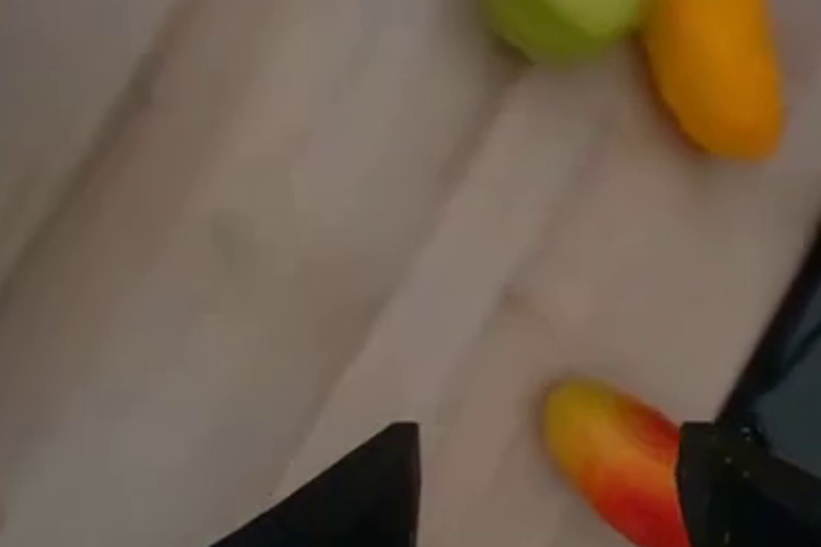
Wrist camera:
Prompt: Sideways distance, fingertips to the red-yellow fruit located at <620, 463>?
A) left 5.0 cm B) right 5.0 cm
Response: B) right 5.0 cm

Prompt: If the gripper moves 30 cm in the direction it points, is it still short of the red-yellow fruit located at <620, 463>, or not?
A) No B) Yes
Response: A) No

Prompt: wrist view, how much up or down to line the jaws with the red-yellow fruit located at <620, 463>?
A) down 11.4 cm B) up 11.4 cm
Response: A) down 11.4 cm

